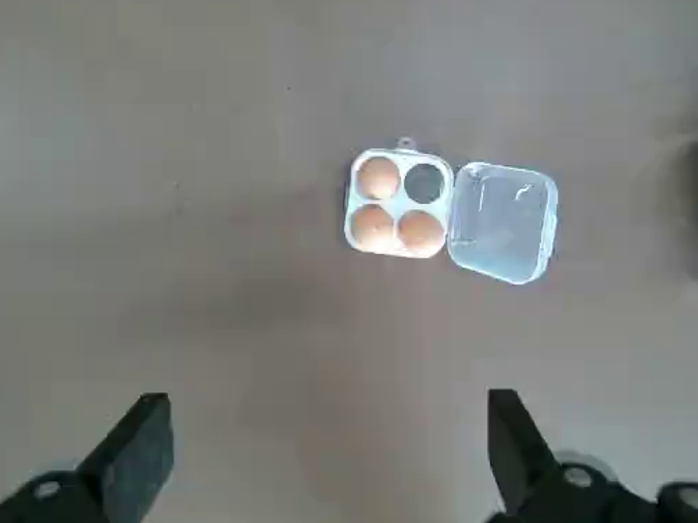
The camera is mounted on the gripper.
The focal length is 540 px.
quick check: the carton at x=448, y=217 left or right of the tool tip
Reply in plain English. To line up with the carton at x=448, y=217, the gripper must shift right.
How far must the end effector move forward until its tips are level with the carton at x=448, y=217? Reply in plain English. Ignoring sideways offset, the carton at x=448, y=217 is ahead of the fingertips along the gripper's pointing direction by 38.0cm.
